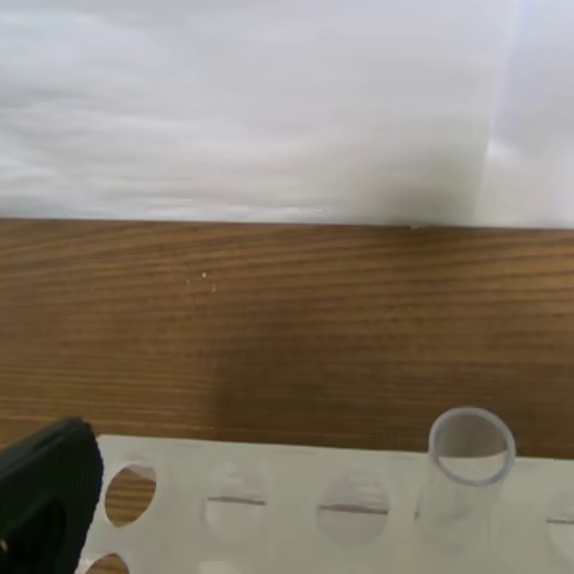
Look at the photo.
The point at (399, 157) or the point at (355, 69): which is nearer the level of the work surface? point at (399, 157)
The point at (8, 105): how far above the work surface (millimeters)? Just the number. 84
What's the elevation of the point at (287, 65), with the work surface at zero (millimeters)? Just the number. 102
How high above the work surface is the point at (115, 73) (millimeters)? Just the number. 100
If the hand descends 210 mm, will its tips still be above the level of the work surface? No.
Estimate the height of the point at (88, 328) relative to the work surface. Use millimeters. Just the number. 0
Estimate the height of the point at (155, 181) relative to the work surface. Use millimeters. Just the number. 30
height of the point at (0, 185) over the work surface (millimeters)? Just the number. 25
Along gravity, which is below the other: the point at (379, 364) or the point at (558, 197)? point at (379, 364)
